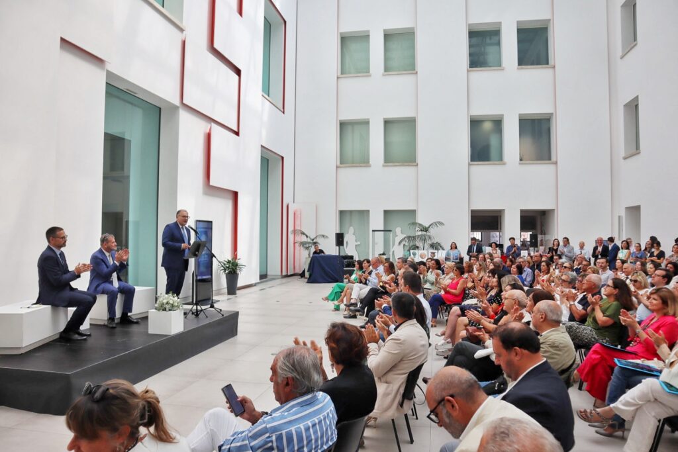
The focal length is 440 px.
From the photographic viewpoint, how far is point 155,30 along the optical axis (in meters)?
8.55

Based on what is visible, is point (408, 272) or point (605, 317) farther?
point (408, 272)

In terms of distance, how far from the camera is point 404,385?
3297 mm

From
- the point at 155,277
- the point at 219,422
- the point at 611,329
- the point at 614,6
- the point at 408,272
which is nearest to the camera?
the point at 219,422

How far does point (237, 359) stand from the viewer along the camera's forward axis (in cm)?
560

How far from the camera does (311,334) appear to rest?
7.08 metres

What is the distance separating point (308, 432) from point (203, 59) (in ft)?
33.4

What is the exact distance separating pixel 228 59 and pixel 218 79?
0.81 metres

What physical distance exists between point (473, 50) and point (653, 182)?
8184 mm

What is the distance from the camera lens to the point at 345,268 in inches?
597

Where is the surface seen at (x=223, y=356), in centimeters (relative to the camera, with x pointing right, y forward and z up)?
(-150, 573, -170)

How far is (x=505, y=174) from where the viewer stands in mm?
16500

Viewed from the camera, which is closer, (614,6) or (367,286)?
(367,286)

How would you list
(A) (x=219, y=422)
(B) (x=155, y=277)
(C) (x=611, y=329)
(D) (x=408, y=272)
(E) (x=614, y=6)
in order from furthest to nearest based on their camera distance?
(E) (x=614, y=6) > (B) (x=155, y=277) > (D) (x=408, y=272) > (C) (x=611, y=329) > (A) (x=219, y=422)

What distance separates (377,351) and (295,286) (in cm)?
1087

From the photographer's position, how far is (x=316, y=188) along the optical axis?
17.8 m

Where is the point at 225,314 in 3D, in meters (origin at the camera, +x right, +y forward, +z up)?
(-1.76, 6.82, -1.36)

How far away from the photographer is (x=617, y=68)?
15.2m

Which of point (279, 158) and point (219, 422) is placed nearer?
point (219, 422)

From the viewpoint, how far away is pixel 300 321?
26.9 ft

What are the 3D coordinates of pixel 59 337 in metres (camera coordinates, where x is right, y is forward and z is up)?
(-3.09, 4.86, -1.23)

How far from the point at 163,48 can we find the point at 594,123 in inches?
569

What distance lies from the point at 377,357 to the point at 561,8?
1758 centimetres
